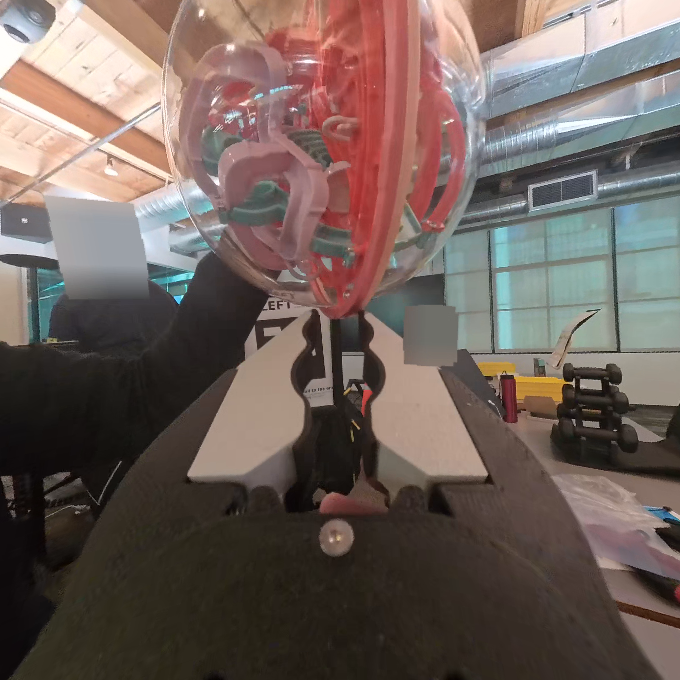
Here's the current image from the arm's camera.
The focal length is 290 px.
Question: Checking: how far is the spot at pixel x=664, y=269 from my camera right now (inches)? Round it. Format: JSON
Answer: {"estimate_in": 149}

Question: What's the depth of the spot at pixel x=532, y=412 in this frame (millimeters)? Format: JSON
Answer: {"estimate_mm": 1374}

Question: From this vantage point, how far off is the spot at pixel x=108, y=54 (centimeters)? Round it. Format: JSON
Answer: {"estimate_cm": 227}

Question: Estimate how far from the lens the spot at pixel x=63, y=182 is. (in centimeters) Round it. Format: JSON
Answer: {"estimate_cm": 364}

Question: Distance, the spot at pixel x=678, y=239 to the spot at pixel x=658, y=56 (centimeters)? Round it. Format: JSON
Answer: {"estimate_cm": 305}

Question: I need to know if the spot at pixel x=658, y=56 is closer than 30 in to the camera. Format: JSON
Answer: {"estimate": false}

